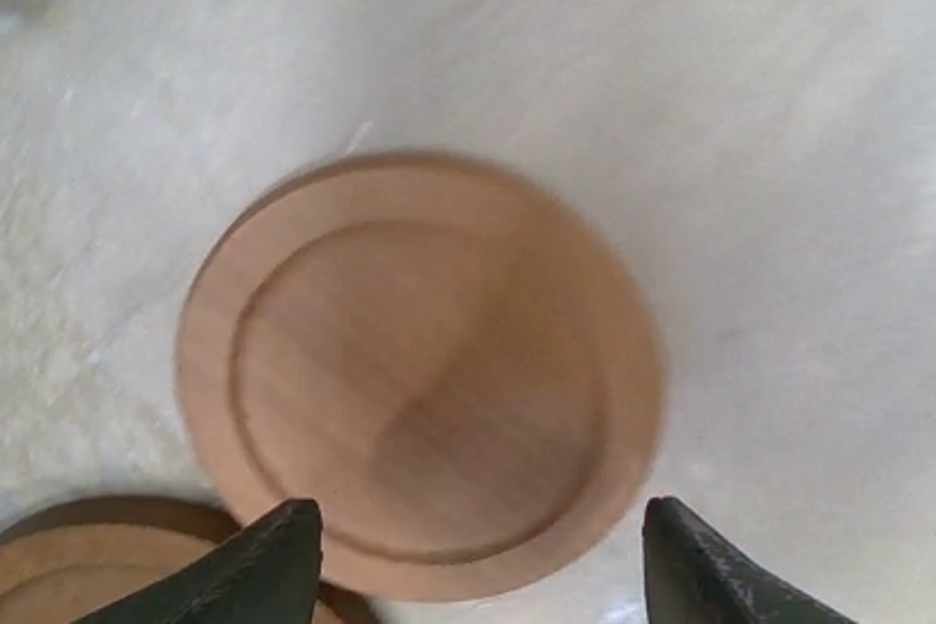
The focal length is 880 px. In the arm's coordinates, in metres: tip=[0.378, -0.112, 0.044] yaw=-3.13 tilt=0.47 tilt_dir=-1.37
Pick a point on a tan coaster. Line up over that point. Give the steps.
Tan coaster: pixel (419, 351)
Going straight down, the gripper lands at: (494, 465)
Offset right in the image: about -0.013 m
Offset up in the image: about 0.023 m
Image right, in the arm's axes = (cos(yaw), sin(yaw)) = (cos(-3.13), sin(-3.13)) = (-1.000, -0.012)
Image up, in the arm's axes = (-sin(yaw), cos(yaw)) = (0.012, -1.000)
Move = offset right * image right + offset up * image up = -0.013 * (-1.000, -0.012) + 0.023 * (0.012, -1.000) = (0.013, -0.023) m
Goal = tip + move = (0.378, -0.112) + (0.013, -0.023) = (0.391, -0.135) m
Distance to move = sqrt(0.013^2 + (-0.023)^2) = 0.026 m
Lined up already (within 0.02 m)? 0.026 >= 0.02, so no
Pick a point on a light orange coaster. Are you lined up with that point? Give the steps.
Light orange coaster: pixel (82, 555)
Going straight down, the gripper lands at: (494, 465)
Offset right in the image: about -0.082 m
Offset up in the image: about -0.021 m
Image right, in the arm's axes = (cos(yaw), sin(yaw)) = (cos(-3.13), sin(-3.13)) = (-1.000, -0.012)
Image up, in the arm's axes = (-sin(yaw), cos(yaw)) = (0.012, -1.000)
Move = offset right * image right + offset up * image up = -0.082 * (-1.000, -0.012) + (-0.021) * (0.012, -1.000) = (0.082, 0.022) m
Goal = tip + move = (0.378, -0.112) + (0.082, 0.022) = (0.460, -0.090) m
Distance to move = sqrt(0.082^2 + 0.022^2) = 0.085 m
Lined up (within 0.02 m)? 0.085 >= 0.02, so no
